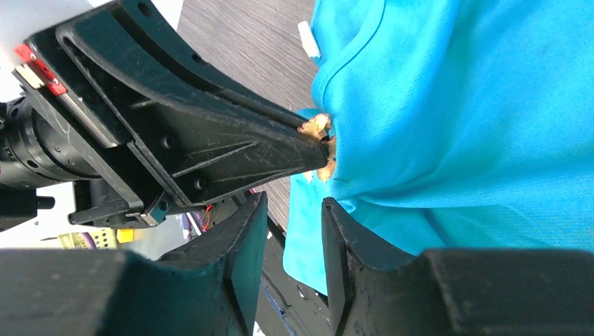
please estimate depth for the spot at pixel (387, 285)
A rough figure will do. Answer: Approximately 5 cm.
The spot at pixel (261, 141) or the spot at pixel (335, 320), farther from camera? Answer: Looks like the spot at pixel (261, 141).
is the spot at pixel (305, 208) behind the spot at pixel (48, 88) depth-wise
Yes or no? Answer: Yes.
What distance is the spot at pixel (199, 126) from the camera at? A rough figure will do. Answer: Close to 15 cm.
